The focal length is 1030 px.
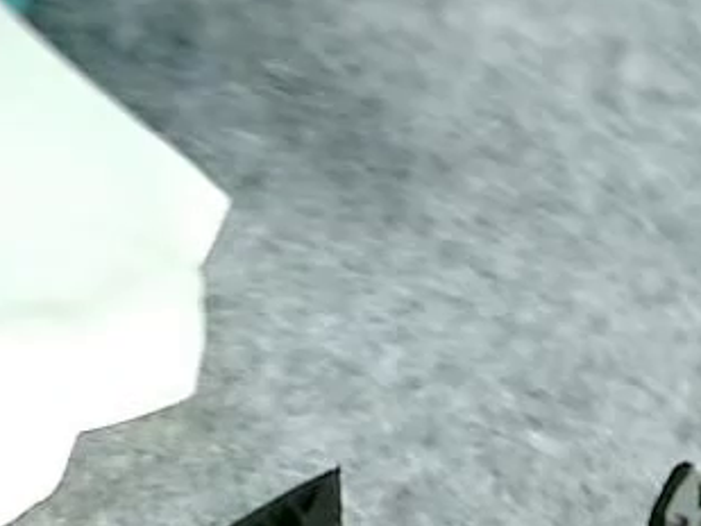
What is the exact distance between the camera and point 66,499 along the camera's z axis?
17.2cm

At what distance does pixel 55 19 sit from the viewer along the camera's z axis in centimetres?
15.3

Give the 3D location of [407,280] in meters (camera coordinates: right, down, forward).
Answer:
(0.009, 0.003, 0.161)

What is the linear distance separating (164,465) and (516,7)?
0.298ft

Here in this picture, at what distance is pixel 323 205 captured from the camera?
0.520ft

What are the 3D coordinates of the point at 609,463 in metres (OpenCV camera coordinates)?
(0.043, 0.033, 0.169)

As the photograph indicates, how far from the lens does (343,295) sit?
0.162 m

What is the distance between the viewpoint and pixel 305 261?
0.161m

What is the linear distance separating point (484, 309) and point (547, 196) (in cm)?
2.0

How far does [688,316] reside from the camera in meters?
0.162

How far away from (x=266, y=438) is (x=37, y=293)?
0.182 feet

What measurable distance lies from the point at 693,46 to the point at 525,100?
0.082ft

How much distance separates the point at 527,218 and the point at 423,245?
1.6cm

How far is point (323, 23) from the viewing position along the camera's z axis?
0.152m

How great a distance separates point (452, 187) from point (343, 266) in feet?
0.068

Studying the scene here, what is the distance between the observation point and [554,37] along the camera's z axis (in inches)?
5.95

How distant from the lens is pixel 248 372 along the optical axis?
0.166 metres

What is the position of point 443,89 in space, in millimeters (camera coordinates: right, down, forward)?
(14, -25, 154)
